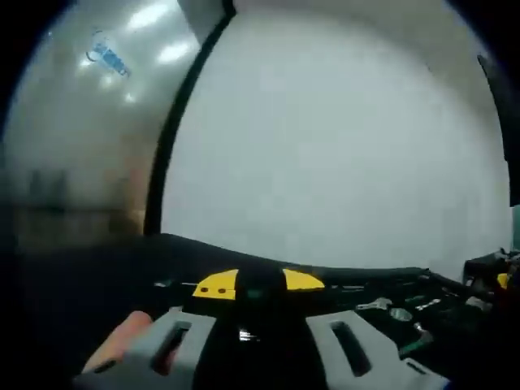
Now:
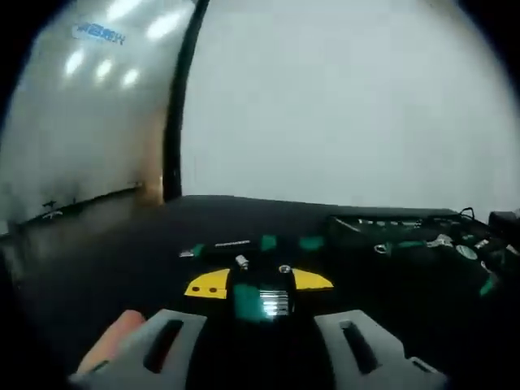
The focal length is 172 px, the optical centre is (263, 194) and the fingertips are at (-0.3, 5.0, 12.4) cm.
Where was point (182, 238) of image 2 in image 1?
[157, 271]
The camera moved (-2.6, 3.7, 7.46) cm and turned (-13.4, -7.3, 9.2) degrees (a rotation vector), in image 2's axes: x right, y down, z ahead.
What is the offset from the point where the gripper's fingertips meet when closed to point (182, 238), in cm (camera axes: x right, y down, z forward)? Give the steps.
Same point in image 1: (157, 271)
Lens distortion: too large to triangulate
Estimated depth ≈ 26.6 cm
Right of the camera ≈ -13.9 cm
Down from the camera ≈ 7.5 cm
Offset = (right, down, depth) - fingertips = (-13.9, 7.5, 26.6) - (-0.3, 5.0, 12.4) = (-13.6, 2.5, 14.2) cm
Between the fingers? no
